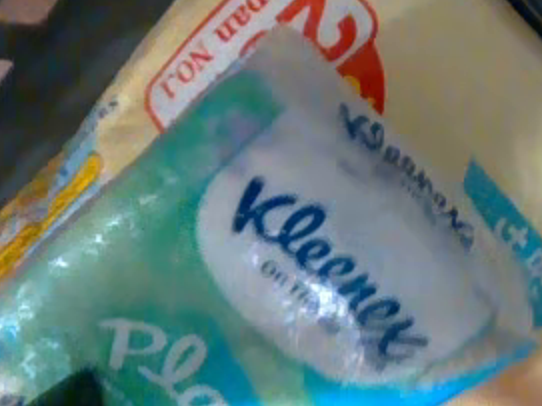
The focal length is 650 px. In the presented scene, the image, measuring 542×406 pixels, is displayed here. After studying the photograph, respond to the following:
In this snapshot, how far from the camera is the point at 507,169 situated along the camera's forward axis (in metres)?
0.102

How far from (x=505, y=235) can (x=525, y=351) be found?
0.020 m

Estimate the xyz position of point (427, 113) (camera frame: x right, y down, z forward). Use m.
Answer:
(0.025, -0.014, 0.101)

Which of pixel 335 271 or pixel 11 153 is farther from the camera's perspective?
pixel 11 153

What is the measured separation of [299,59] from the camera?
0.097 meters

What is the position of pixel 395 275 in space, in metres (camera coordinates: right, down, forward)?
(0.018, 0.011, 0.095)

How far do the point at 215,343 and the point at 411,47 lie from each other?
56 millimetres

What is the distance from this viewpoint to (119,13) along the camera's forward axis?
14.4 centimetres

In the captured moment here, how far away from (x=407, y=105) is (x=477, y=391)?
0.051 meters

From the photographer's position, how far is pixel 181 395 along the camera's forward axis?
0.352ft

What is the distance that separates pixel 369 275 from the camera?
0.095 meters

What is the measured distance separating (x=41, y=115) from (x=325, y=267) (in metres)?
0.093

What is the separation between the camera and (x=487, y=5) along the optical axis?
96 mm

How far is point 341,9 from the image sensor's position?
103mm

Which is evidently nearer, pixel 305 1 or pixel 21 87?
pixel 305 1

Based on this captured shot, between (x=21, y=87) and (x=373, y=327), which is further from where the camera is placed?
(x=21, y=87)

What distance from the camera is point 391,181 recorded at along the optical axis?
0.312 feet

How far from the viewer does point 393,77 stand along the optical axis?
0.102 meters

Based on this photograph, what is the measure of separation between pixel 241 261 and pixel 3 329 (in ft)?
0.149

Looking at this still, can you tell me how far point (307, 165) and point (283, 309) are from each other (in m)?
0.022

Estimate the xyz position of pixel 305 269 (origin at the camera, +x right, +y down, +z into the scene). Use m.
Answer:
(0.005, 0.010, 0.096)
